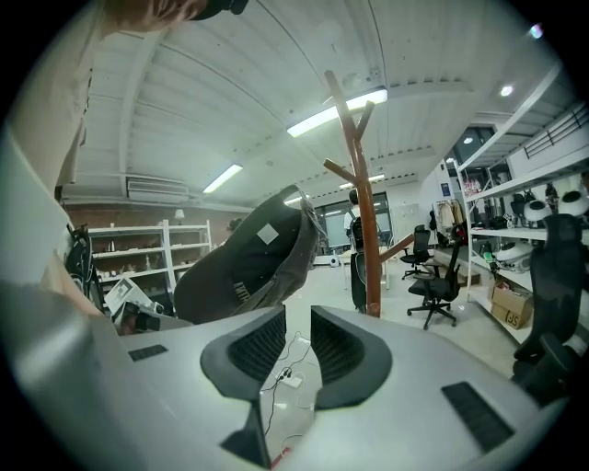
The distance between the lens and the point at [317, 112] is 1177 mm.
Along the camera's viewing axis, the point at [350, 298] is 2432 mm out.
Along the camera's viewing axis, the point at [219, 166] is 2376 mm out.
